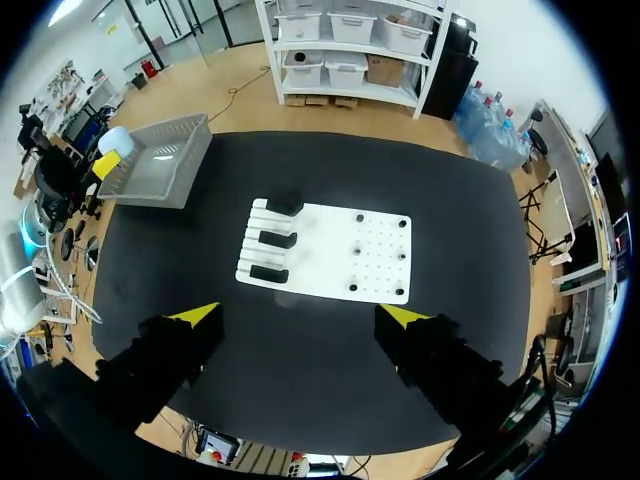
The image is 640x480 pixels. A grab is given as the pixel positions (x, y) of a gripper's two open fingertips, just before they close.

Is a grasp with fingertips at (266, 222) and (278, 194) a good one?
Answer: Yes

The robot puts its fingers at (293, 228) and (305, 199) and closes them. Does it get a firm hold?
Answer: Yes

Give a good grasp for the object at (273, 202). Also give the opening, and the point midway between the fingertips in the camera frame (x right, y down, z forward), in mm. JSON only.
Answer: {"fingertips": [[284, 228], [294, 195]], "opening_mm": 64, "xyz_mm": [-31, -39, 372]}

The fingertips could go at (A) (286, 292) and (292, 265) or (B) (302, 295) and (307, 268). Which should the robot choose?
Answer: A

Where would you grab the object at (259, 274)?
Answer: [[269, 288], [274, 263]]

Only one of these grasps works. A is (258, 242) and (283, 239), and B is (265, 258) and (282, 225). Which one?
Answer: B

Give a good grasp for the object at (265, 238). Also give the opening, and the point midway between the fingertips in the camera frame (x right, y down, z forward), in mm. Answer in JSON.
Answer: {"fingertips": [[277, 253], [282, 230]], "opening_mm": 41, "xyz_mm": [-46, 14, 353]}

